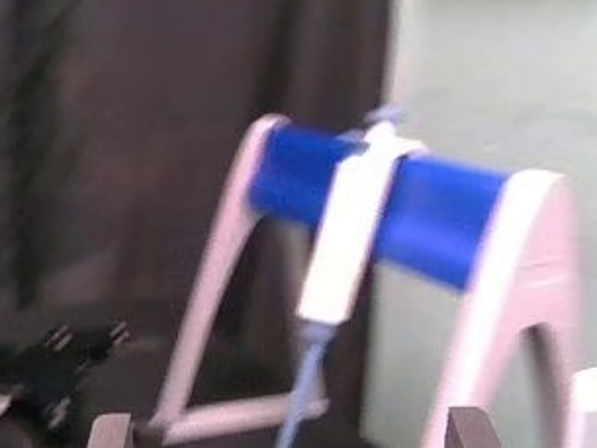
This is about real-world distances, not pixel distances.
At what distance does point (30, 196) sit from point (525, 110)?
0.585 metres

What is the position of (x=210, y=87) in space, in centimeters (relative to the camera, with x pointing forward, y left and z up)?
(96.9, 11.3, 17.5)

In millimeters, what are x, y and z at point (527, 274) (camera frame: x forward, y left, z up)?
(414, -118, -26)

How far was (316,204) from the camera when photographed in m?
0.554

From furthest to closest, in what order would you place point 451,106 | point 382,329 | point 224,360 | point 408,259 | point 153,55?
point 382,329 → point 451,106 → point 153,55 → point 224,360 → point 408,259

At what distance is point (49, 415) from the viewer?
18.29 inches

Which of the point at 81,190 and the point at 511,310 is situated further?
the point at 81,190

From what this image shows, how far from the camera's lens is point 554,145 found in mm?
871

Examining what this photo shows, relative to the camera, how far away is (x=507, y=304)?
411 mm

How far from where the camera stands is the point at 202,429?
2.195ft

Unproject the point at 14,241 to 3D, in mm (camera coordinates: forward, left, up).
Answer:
(886, 335, -21)

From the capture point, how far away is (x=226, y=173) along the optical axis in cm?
101.0

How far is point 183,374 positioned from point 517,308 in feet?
1.079

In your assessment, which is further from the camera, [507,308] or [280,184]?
[280,184]

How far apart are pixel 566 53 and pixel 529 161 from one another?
12.6 centimetres

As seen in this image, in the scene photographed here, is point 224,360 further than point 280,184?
Yes

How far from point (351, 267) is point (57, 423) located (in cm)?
20.6

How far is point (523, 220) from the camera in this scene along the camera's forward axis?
1.333ft

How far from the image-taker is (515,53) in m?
0.901

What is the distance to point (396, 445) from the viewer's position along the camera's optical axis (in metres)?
1.116

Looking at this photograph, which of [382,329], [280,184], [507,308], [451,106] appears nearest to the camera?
[507,308]

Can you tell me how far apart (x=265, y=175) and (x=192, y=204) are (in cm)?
40.1

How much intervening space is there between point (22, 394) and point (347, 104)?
0.653 meters
